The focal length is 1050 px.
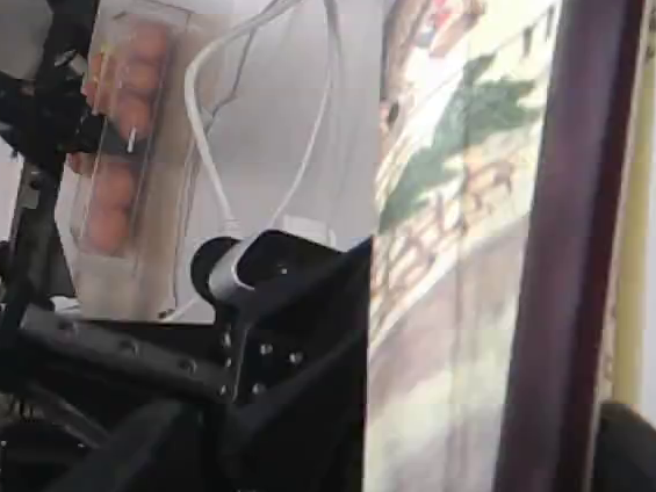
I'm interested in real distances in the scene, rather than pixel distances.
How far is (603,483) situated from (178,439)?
42mm

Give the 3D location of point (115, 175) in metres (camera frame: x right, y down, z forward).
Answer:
(-0.281, -0.094, 1.418)

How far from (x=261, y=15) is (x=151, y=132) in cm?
53.7

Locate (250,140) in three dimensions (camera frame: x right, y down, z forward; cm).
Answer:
(-6.6, -8.9, 89.5)

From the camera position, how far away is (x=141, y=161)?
1412mm

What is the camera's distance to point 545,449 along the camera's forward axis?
0.10m

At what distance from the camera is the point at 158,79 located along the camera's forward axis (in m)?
1.39

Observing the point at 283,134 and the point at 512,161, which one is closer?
the point at 512,161

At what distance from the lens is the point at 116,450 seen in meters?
0.10

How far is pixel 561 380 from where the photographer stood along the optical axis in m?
0.10

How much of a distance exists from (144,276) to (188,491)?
1.20 metres

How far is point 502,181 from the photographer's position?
0.10 metres

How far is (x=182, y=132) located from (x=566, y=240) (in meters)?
1.14

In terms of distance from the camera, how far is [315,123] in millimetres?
742

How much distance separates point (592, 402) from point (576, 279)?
0.01 metres

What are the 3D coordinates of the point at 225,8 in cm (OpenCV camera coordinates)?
(-10.6, -24.7, 110.2)

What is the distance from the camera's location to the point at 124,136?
141.3 centimetres

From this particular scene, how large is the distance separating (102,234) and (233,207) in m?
0.57

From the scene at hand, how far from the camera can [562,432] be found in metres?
0.10
